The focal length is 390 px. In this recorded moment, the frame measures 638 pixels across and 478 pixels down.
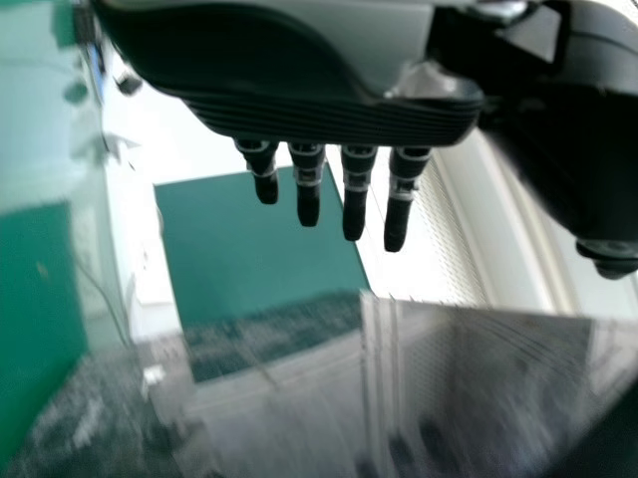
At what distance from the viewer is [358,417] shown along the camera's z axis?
137mm

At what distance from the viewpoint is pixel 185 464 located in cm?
11.2

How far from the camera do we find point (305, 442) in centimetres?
12.3

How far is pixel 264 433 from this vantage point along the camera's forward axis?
133mm

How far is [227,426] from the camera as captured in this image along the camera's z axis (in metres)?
0.140

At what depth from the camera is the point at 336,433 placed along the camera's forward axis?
0.416ft

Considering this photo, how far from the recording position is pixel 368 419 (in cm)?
13.4

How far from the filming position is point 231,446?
124mm
